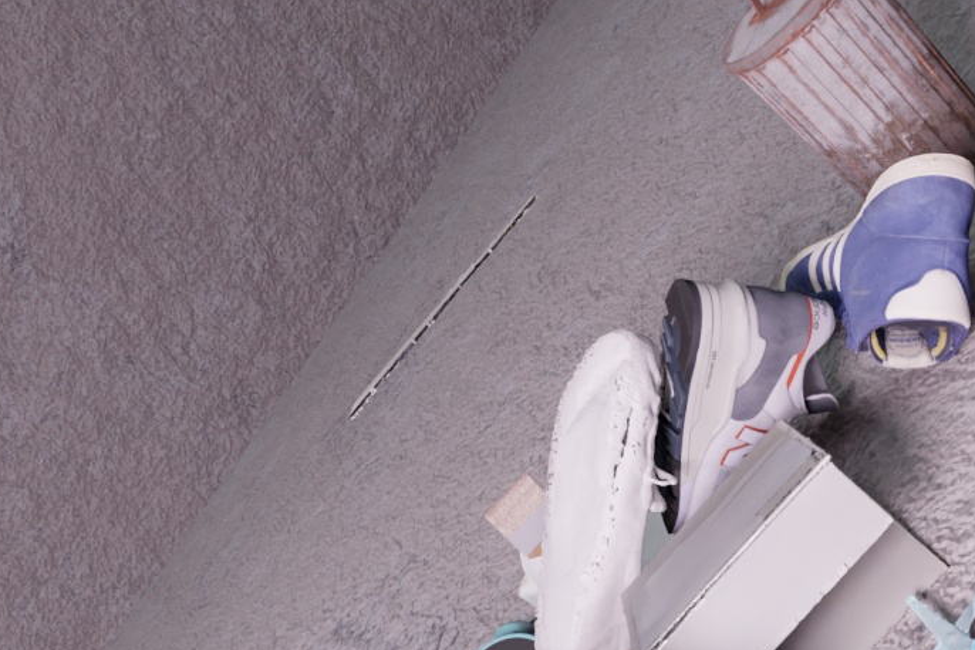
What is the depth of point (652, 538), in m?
1.055
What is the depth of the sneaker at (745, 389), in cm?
93.8
